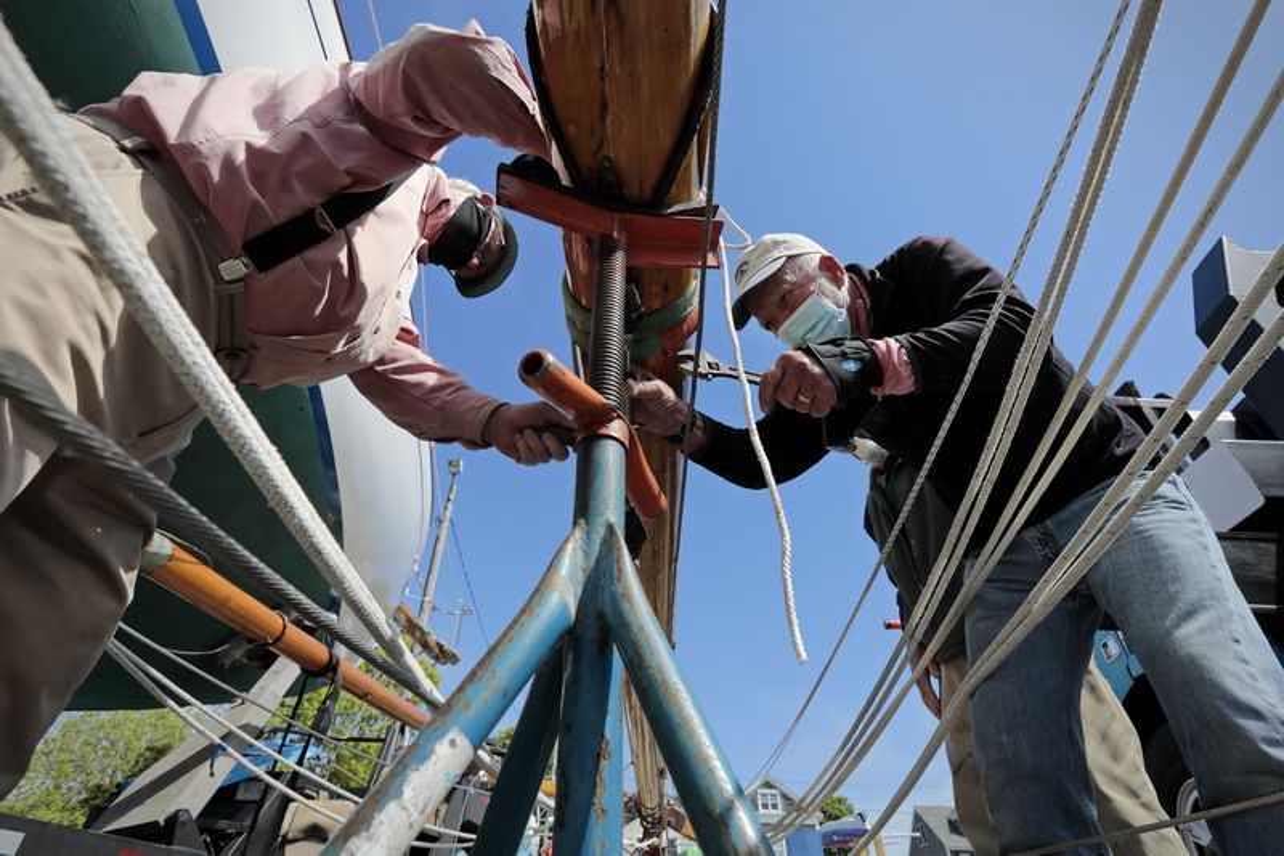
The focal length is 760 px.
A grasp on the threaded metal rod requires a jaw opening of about 3.7 cm.
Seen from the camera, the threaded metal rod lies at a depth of 92.3 cm.
